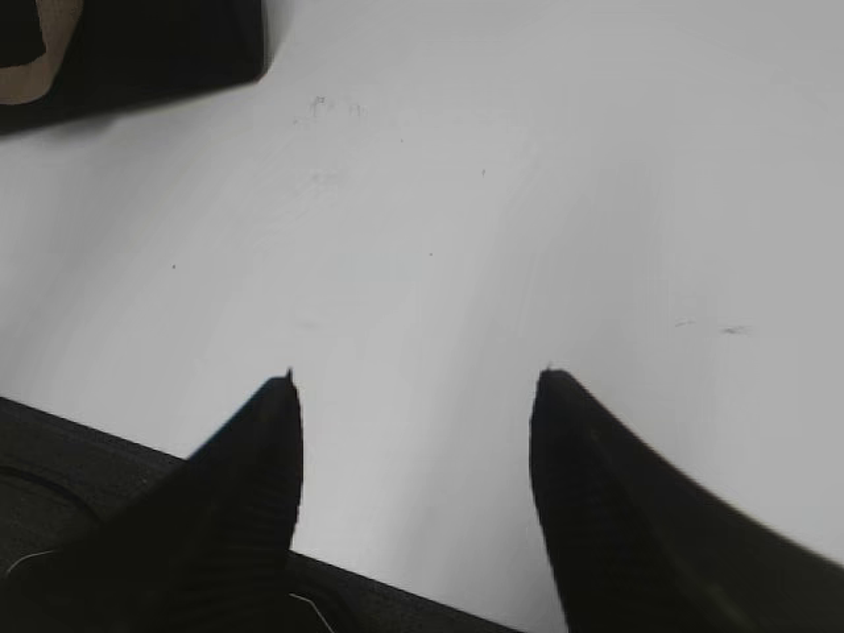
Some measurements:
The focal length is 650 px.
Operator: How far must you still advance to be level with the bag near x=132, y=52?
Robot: About 320 mm.
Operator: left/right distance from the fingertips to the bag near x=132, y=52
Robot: Left by 165 mm.
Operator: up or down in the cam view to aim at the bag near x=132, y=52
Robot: Up.
